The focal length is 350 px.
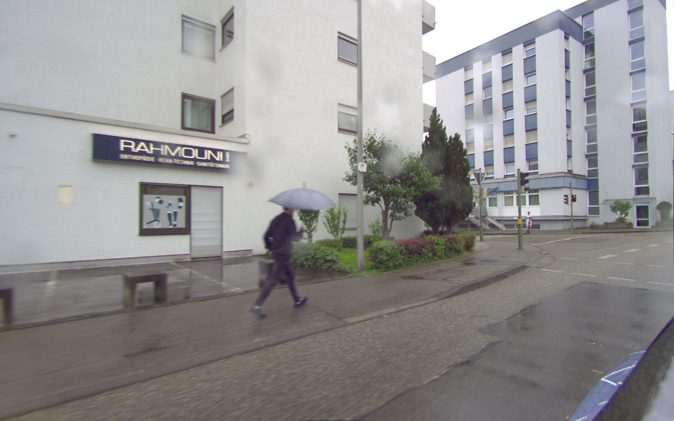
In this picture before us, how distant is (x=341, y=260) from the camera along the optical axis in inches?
358

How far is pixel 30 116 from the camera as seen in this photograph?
779cm

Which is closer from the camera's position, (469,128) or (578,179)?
(578,179)

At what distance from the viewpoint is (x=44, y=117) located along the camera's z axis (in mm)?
7949

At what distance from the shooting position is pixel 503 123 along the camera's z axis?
36349mm

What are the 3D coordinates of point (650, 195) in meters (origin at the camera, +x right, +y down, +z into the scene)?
(28.04, -0.91, 30.73)

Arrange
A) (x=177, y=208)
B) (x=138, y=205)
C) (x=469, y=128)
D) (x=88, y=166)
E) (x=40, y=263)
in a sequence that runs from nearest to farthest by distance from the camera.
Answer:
(x=40, y=263), (x=88, y=166), (x=138, y=205), (x=177, y=208), (x=469, y=128)

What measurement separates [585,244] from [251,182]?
49.2 feet

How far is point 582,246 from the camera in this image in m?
14.8

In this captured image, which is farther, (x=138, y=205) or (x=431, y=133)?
(x=431, y=133)

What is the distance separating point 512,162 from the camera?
35.8 metres

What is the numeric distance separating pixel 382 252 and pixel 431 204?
5.15 meters

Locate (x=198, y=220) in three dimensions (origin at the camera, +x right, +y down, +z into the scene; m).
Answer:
(-3.89, 0.39, 10.12)

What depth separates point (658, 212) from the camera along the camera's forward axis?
99.5 ft

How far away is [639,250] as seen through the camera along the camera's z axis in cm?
1273

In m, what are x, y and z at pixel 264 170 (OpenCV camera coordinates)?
(-2.24, -1.14, 11.48)

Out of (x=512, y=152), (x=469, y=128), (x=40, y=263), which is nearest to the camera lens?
(x=40, y=263)

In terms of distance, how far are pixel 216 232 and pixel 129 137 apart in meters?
3.37

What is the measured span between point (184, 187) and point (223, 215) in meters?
1.37

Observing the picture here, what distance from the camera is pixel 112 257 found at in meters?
8.72

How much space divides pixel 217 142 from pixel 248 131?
43.0 inches

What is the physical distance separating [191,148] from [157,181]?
1242 millimetres

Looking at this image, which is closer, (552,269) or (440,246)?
(552,269)
